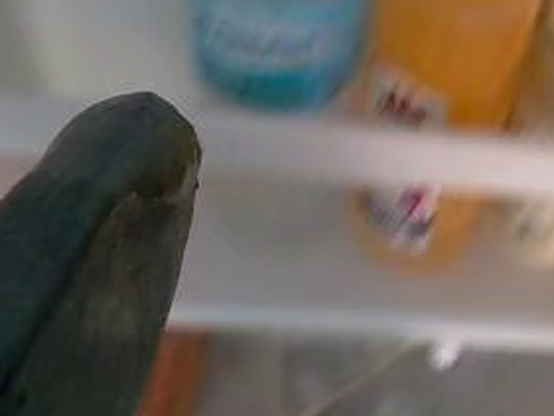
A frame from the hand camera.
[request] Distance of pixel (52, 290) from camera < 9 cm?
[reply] Yes.
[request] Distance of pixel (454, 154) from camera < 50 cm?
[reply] Yes.
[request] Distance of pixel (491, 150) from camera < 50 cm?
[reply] Yes.
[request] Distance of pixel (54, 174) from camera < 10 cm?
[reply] Yes.
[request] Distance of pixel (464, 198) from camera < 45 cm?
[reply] Yes.
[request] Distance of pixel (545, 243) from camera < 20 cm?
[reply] No.
